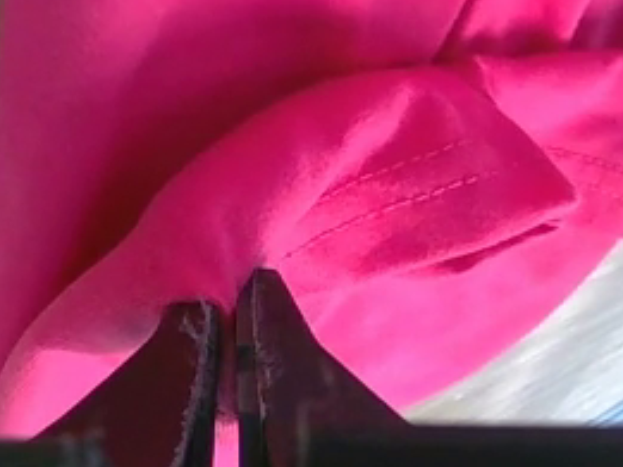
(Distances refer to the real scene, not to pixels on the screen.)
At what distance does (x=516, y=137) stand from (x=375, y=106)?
0.034 metres

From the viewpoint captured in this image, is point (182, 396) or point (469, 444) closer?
point (469, 444)

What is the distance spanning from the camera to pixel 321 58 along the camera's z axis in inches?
7.15

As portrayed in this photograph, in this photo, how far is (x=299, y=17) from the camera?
170mm

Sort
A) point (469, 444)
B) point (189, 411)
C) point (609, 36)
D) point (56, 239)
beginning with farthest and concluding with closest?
point (609, 36) → point (56, 239) → point (189, 411) → point (469, 444)

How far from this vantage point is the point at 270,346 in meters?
0.105

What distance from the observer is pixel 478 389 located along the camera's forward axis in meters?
0.440

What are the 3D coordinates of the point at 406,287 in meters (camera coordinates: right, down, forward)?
(0.024, 0.013, 0.246)

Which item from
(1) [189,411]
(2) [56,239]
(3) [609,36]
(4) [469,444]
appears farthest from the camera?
(3) [609,36]

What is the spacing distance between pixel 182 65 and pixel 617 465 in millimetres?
135

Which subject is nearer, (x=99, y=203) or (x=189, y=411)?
(x=189, y=411)

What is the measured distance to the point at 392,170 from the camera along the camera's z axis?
18.3 cm

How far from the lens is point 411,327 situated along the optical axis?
0.265 metres

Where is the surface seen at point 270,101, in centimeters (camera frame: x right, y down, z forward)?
(-0.8, -2.6, 18.0)

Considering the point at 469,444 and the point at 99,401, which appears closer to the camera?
the point at 469,444

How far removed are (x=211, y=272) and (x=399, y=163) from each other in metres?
0.057

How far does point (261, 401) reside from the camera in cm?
9.0

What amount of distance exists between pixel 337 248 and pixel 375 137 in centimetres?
2.3

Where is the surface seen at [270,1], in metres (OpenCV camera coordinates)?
(-0.007, -0.041, 0.164)

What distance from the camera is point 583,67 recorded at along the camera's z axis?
0.227m

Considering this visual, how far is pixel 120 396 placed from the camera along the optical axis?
0.090 m

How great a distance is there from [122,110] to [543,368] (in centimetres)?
37.4

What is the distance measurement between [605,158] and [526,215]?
0.072m
